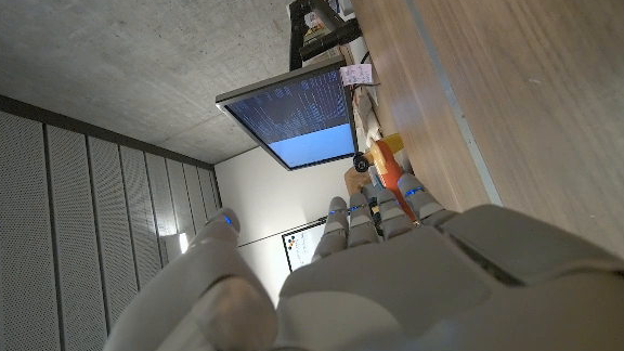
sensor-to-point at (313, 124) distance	84.1 cm
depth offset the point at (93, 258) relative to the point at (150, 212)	-40.5 cm
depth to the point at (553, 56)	14.4 cm
